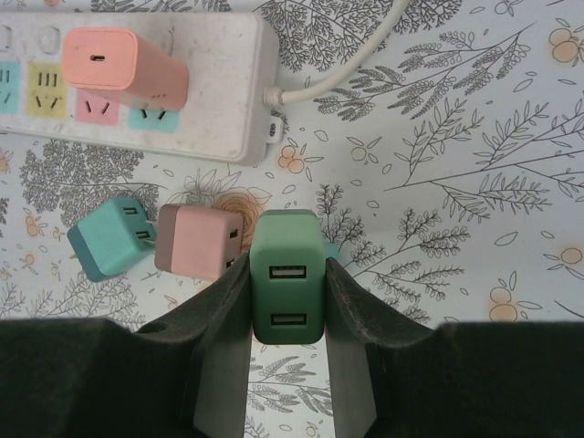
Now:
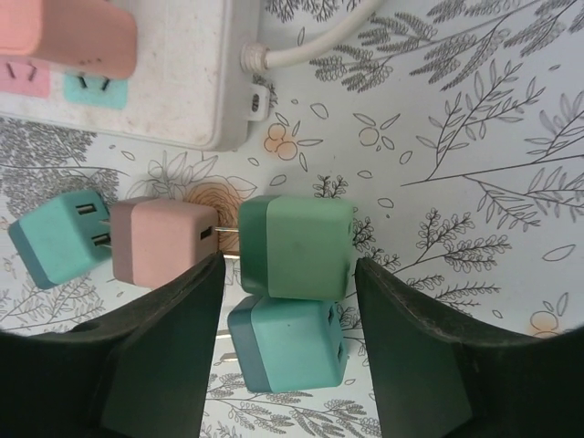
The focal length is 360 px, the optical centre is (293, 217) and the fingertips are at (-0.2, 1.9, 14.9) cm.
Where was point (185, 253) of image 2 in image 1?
[217, 248]
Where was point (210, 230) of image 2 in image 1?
[236, 232]
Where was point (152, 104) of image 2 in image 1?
[197, 128]
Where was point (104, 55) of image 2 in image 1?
[168, 92]
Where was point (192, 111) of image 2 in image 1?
[226, 133]
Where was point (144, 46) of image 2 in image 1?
[194, 87]
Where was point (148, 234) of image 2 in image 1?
[188, 231]
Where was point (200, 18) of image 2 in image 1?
[236, 68]
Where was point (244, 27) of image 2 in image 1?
[266, 75]
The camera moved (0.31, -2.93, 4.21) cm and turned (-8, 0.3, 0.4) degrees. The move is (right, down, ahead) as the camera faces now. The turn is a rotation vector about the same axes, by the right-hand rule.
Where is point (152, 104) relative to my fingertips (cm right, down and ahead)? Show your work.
Match in image 1: (197, 128)
Lens distortion: small
Without the rotation = (197, 128) rotated by (8, -0.3, -0.4) degrees = (190, 73)
Shift in x = 190 − 152 = 38 px
Pixels from centre = 190 − 293 = -103 px
Depth = (focal length × move right − pixels from centre × move ahead) ÷ shift = (360 × 0.31 − (-103) × 4.21) ÷ 38 = (111.6 − (-433.63)) ÷ 38 = 545.23 ÷ 38 = 14.3 cm
Right of the camera = (x − centre x) × depth ÷ focal length = (152 − 293) × 14.3 ÷ 360 = -5.6 cm
Down from the camera = (y − centre y) × depth ÷ focal length = (104 − 217) × 14.3 ÷ 360 = -4.5 cm
Offset = (right, down, depth) − fingertips = (-5.6, -4.5, 14.3) − (-0.2, 1.9, 14.9) = (-5.4, -6.4, -0.6) cm
Between the fingers? no
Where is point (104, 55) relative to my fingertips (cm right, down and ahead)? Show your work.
Match in image 1: (168, 92)
Lens distortion: small
Without the rotation = (168, 92) rotated by (8, -0.3, -0.4) degrees = (157, 33)
Shift in x = 157 − 104 = 53 px
Pixels from centre = 157 − 293 = -136 px
Depth = (focal length × move right − pixels from centre × move ahead) ÷ shift = (360 × 0.31 − (-136) × 4.21) ÷ 53 = (111.6 − (-572.56)) ÷ 53 = 684.16 ÷ 53 = 12.9 cm
Right of the camera ≈ -6.9 cm
Down from the camera ≈ -5.9 cm
Offset = (right, down, depth) − fingertips = (-6.9, -5.9, 12.9) − (-0.2, 1.9, 14.9) = (-6.7, -7.8, -2.0) cm
Between the fingers? no
